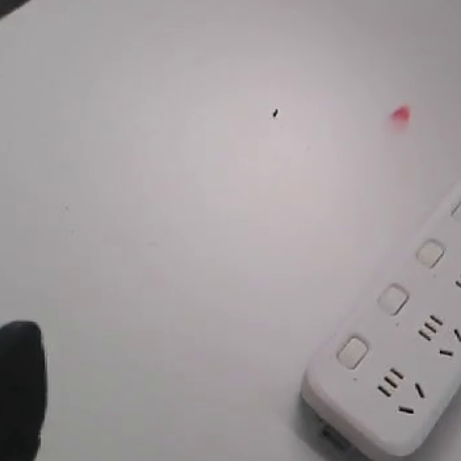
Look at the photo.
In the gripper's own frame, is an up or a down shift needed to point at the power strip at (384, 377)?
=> It's down.
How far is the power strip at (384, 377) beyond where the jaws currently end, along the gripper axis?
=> I'd say 19.3cm.
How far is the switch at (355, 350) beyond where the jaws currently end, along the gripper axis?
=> I'd say 20.5cm.
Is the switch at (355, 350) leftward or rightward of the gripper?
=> right
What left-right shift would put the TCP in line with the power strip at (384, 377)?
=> My estimate is 6.1cm to the right.
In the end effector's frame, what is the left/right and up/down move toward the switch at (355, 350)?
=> The gripper should go 4.7cm to the right and 12.1cm down.
